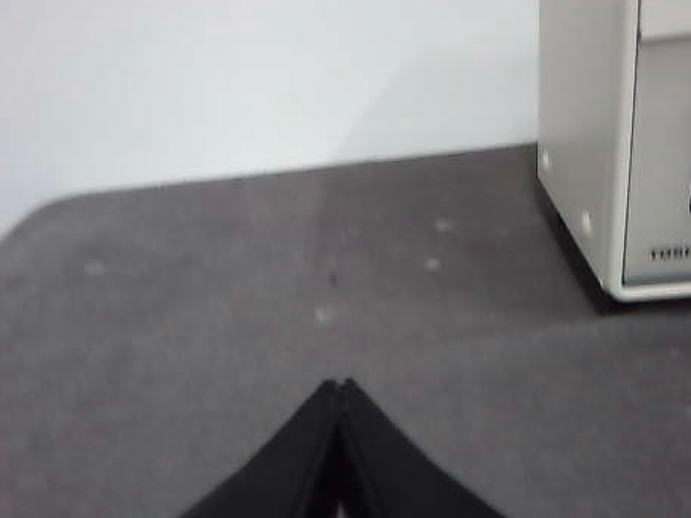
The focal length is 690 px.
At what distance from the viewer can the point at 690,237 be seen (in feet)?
1.286

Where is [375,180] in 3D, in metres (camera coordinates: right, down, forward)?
(0.031, -0.080, 0.695)

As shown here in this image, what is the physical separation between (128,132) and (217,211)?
0.502ft

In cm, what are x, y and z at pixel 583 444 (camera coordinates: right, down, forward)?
(11.6, 9.0, 33.7)

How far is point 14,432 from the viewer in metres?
0.396

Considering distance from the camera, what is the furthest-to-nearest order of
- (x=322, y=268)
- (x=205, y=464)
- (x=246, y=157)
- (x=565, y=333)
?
(x=246, y=157)
(x=322, y=268)
(x=565, y=333)
(x=205, y=464)

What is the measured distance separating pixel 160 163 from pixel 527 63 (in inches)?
15.64

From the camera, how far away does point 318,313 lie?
1.558ft

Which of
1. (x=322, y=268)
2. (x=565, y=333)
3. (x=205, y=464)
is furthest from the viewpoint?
(x=322, y=268)

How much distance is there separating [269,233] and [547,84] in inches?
10.20

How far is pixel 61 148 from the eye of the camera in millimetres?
743

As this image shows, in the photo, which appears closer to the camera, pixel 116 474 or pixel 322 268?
pixel 116 474

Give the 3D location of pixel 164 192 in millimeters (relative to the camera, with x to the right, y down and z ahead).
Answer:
(-194, -72, 741)

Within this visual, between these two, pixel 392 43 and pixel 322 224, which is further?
pixel 392 43

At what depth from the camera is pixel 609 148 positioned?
38.0 centimetres

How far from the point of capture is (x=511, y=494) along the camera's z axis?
1.028 ft

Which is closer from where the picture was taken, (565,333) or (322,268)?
(565,333)

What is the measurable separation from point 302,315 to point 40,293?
229mm

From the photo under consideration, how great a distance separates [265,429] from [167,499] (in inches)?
2.46

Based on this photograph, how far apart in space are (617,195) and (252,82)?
1.413 feet

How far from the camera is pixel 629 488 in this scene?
1.015 ft

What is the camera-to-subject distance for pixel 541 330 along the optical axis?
426 mm

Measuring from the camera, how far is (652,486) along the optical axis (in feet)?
1.013
